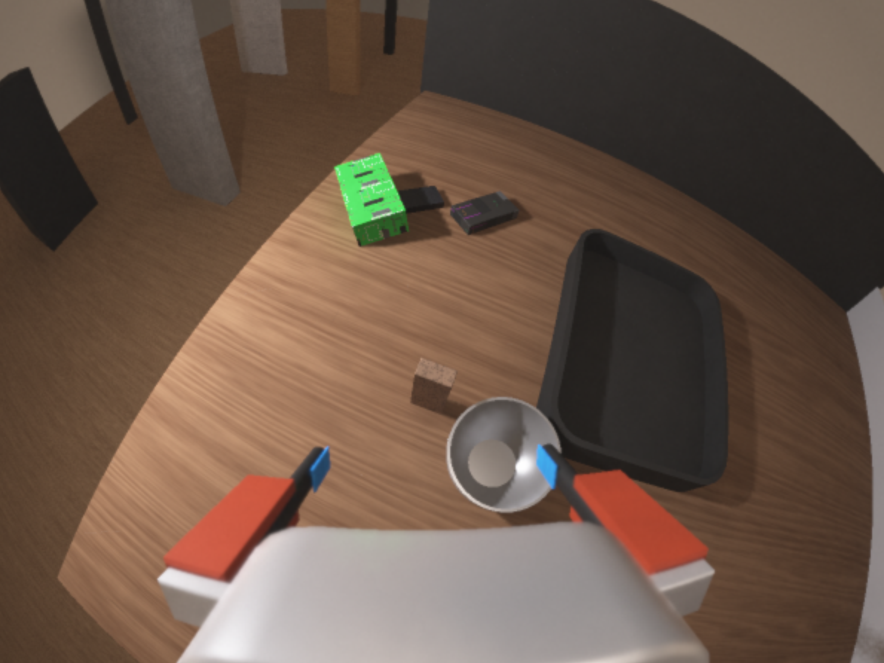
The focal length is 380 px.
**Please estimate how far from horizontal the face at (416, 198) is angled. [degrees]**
2°

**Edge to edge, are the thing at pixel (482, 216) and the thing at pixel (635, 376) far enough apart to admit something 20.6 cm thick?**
no

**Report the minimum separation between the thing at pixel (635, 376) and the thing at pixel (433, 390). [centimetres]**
10.5 cm

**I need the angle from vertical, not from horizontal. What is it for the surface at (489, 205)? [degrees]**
90°

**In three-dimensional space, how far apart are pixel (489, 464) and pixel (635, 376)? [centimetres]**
23.2 cm

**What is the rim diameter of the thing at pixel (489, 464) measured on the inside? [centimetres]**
10.6 cm

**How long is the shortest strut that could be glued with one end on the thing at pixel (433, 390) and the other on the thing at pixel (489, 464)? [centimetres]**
2.1 cm

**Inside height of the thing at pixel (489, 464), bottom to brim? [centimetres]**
5.3 cm

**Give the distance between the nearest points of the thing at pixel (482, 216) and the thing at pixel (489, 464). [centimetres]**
27.1 cm

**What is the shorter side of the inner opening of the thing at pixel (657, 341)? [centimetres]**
24.6 cm

